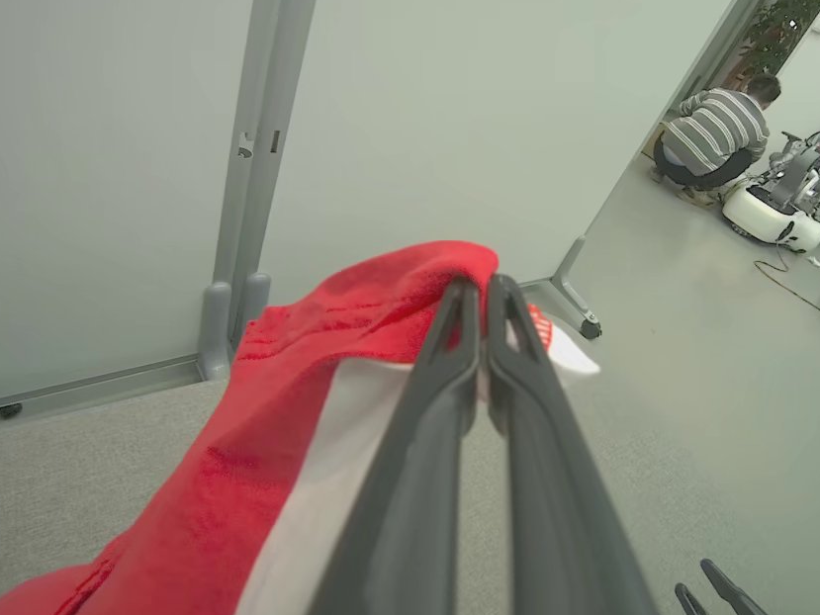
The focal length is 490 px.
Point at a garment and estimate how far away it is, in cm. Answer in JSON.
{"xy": [720, 125], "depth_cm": 240.6}
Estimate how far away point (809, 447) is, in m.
1.36
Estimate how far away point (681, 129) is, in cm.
250.8
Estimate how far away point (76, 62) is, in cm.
46.0
